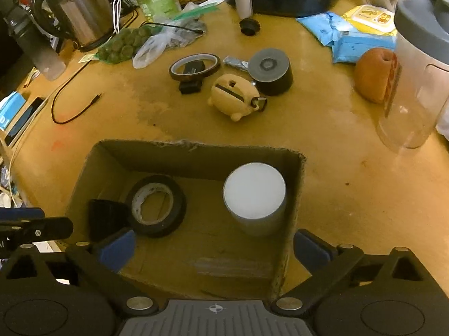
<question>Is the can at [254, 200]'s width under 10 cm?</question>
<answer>Yes</answer>
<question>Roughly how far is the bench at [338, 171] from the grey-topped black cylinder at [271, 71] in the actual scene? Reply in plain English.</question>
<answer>approx 15.3 cm</answer>
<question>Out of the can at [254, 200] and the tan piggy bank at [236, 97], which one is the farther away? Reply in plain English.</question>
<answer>The tan piggy bank, I'd say.</answer>
